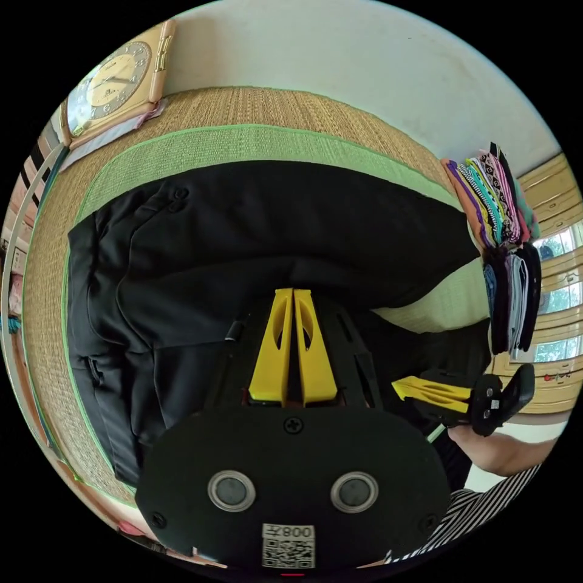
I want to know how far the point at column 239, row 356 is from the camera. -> approximately 7.5 cm
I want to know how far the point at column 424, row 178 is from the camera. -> approximately 35.6 cm
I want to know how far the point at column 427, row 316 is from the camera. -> approximately 24.8 cm
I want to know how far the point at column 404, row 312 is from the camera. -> approximately 22.8 cm
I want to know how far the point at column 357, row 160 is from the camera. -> approximately 26.8 cm
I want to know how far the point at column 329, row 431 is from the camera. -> approximately 4.4 cm
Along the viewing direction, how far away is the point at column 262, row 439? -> approximately 4.2 cm
